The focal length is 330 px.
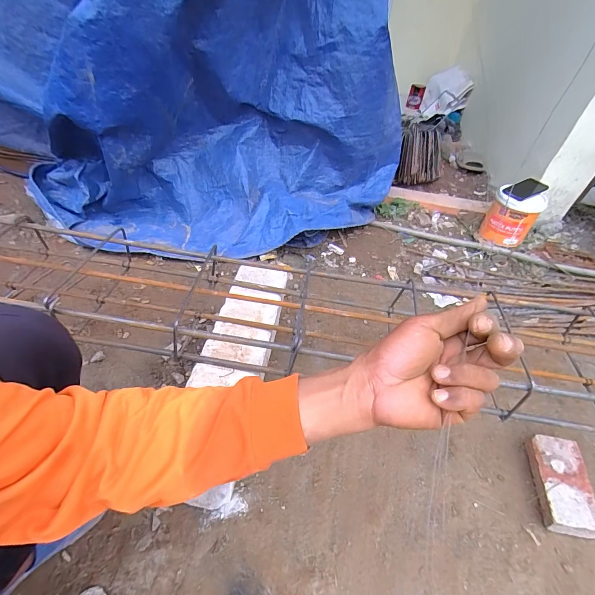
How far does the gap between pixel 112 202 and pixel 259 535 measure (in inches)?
37.91

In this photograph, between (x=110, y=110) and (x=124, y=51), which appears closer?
(x=124, y=51)

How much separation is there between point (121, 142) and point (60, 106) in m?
0.13

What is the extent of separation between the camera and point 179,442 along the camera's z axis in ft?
0.85

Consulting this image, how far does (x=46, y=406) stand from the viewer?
0.23 metres

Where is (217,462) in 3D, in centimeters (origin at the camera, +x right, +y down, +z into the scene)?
(-6.3, 13.1, 25.8)

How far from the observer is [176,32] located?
674 mm

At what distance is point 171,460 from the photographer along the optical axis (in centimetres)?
25.7

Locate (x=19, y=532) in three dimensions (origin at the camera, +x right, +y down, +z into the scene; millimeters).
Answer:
(-212, 179, 248)

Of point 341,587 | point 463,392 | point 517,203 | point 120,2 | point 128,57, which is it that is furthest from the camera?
point 517,203

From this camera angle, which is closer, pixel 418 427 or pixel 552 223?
pixel 418 427

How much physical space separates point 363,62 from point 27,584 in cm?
124.3

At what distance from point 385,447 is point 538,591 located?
0.952ft

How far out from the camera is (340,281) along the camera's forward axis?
96.1cm

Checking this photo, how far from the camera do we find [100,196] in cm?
97.6

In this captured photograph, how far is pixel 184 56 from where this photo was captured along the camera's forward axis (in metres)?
0.77

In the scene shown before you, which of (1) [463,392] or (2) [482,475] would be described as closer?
(1) [463,392]

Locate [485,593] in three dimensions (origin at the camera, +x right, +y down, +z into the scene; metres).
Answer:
(0.285, 0.447, 0.493)

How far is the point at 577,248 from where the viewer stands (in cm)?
119.4

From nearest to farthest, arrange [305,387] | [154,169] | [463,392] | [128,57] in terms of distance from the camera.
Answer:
[463,392] < [305,387] < [128,57] < [154,169]

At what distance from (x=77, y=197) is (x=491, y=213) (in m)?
1.36

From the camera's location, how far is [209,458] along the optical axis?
0.26 m

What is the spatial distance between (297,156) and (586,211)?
1.21 m
